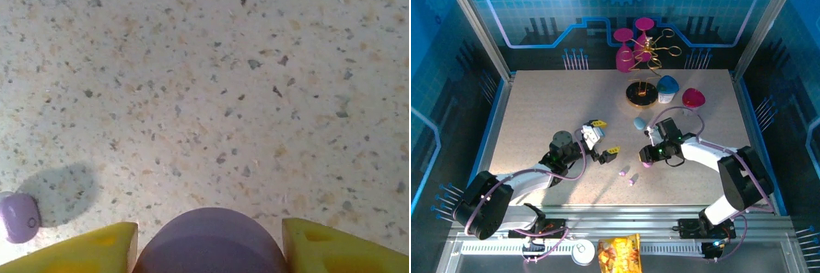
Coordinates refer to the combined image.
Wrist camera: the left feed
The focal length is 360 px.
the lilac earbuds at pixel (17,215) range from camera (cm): 15
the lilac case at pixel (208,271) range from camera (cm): 8
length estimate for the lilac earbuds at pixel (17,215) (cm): 2
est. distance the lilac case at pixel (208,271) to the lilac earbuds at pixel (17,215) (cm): 11
